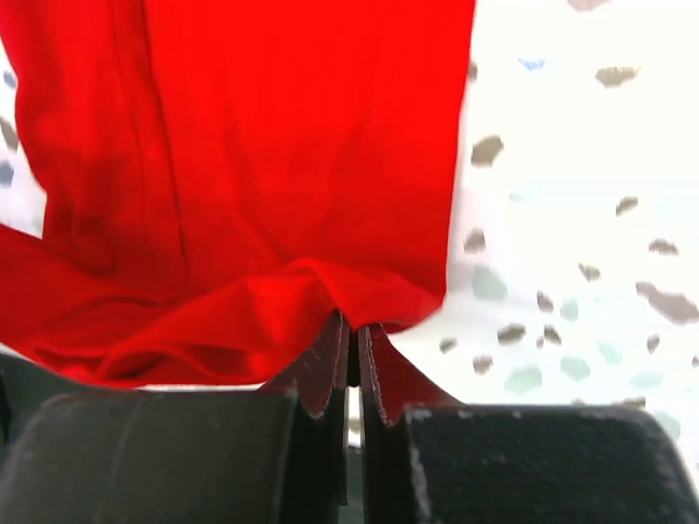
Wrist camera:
Checking: how far is the spot at pixel 559,223 from my camera right now in inches? A rough figure will do. Don't use digits.
Eight inches

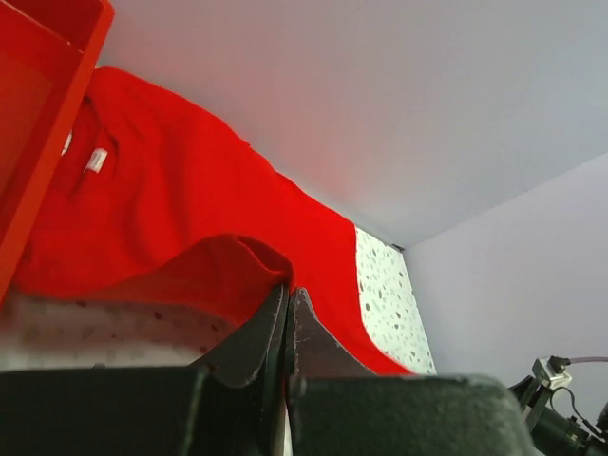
Checking: how far is the spot at pixel 280,217 from my camera right now in inches? A rough figure will do. Don't use digits.
Twenty-five inches

